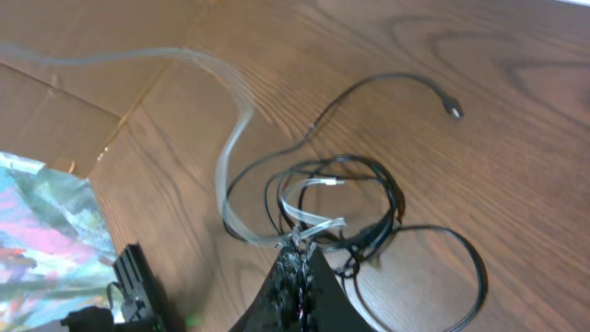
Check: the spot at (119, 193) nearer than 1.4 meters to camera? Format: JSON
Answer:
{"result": true}
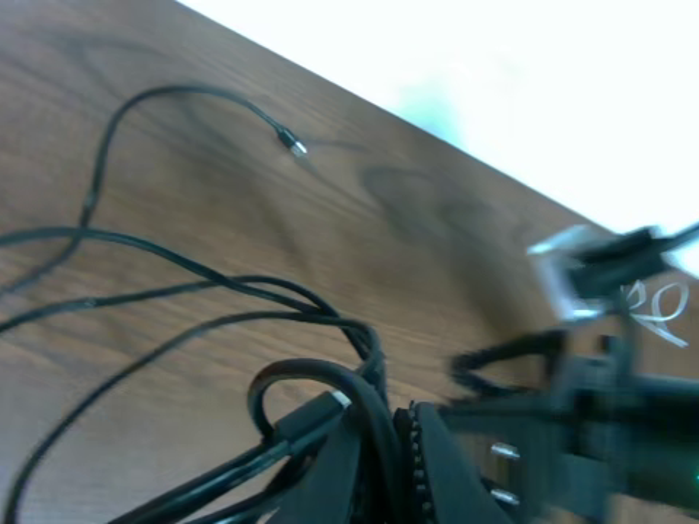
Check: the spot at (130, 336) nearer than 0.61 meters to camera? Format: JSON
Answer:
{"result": true}
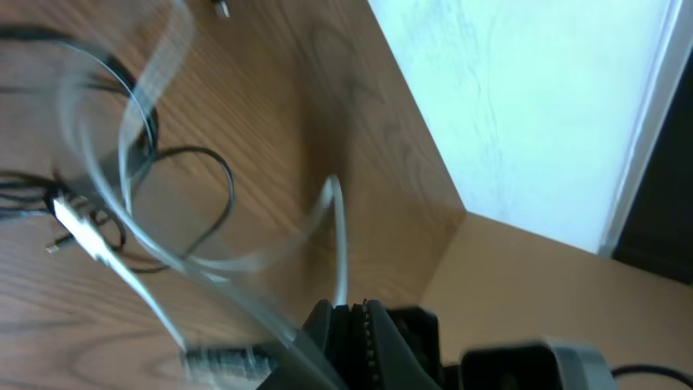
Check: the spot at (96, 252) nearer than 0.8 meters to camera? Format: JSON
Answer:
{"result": true}
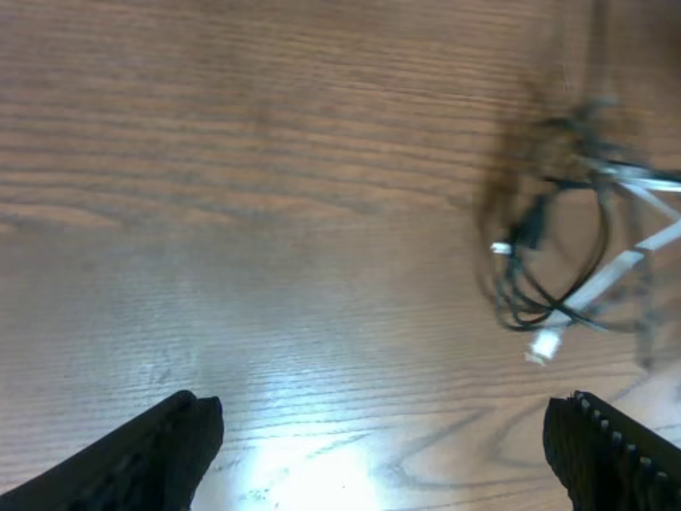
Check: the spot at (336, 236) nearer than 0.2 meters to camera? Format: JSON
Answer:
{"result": false}
